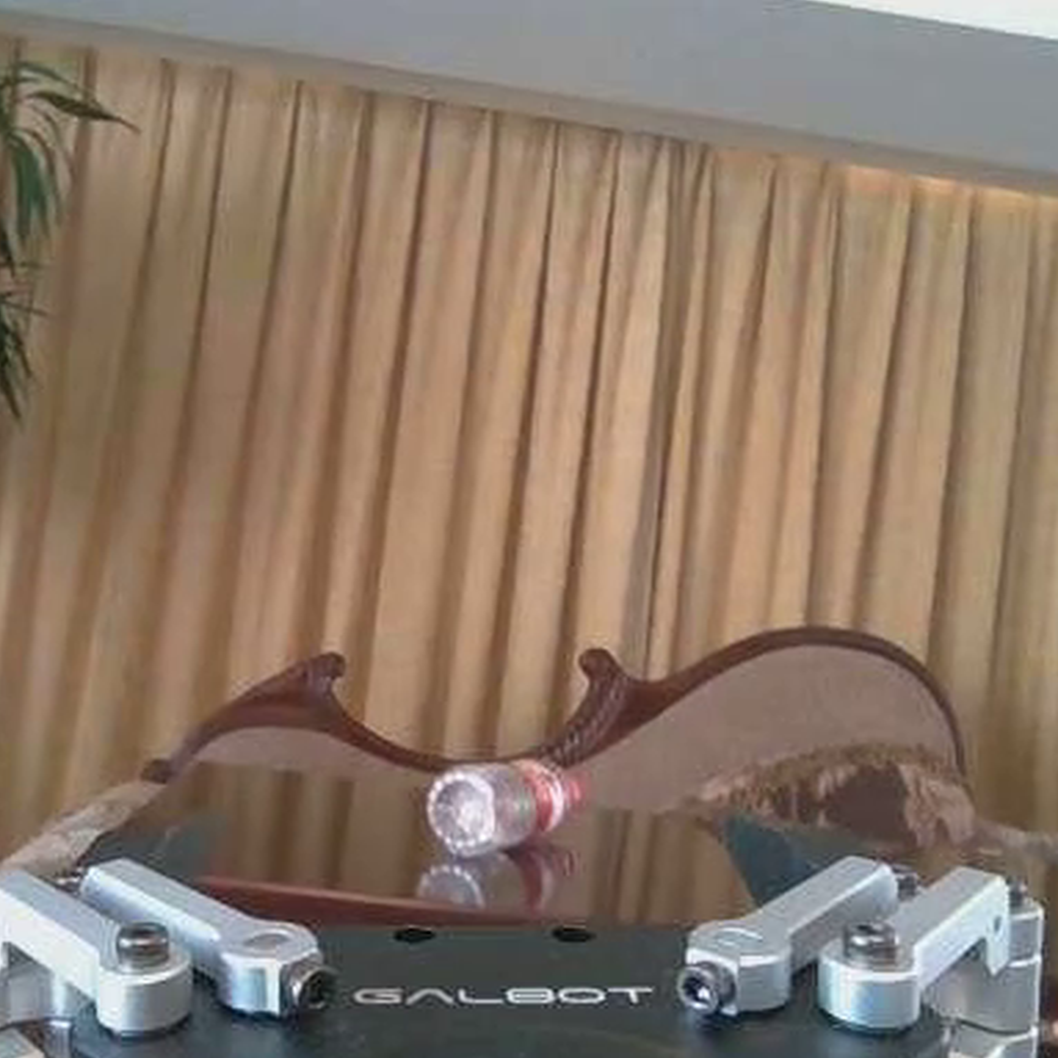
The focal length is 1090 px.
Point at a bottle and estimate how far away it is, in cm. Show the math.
Location: (484, 808)
Edge pixels: (499, 764), (508, 847)
Apparent span = sqrt((508 - 499)^2 + (847 - 764)^2) = 83 px
Actual span ≈ 5.8 cm
Distance = focal length * actual span / apparent span = 1090 * 5.8 / 83 = 76.2 cm
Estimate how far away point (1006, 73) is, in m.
2.26
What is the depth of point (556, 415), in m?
2.81
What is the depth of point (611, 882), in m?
0.74
